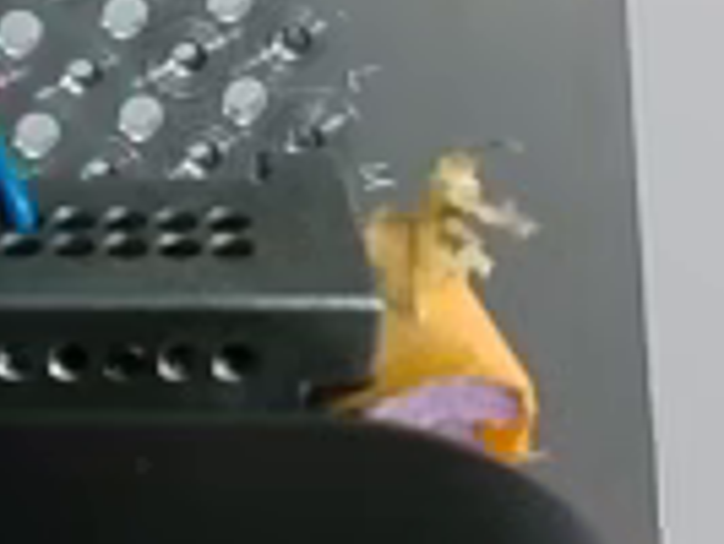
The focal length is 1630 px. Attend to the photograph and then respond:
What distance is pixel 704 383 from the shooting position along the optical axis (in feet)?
1.19

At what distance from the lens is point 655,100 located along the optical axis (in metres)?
0.34

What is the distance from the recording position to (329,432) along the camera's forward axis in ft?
0.29

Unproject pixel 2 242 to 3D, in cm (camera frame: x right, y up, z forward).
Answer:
(-2.7, 0.2, 12.0)

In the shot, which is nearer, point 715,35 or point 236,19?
point 236,19

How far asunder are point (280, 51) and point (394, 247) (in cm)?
18.0

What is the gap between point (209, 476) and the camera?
0.276ft

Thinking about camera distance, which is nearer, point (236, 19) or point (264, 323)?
point (264, 323)

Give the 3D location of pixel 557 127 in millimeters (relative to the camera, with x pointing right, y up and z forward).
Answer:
(37, 28, 324)

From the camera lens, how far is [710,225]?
350 millimetres

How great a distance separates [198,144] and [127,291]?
7.79 inches

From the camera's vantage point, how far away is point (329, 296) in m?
0.12

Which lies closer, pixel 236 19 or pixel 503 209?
pixel 236 19

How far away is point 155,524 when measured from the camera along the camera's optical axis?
81mm

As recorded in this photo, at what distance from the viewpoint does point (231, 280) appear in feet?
0.39

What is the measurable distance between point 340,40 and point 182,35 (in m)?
0.03

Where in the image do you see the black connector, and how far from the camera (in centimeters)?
(57,280), 11.6 centimeters

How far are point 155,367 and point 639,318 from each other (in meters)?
0.24
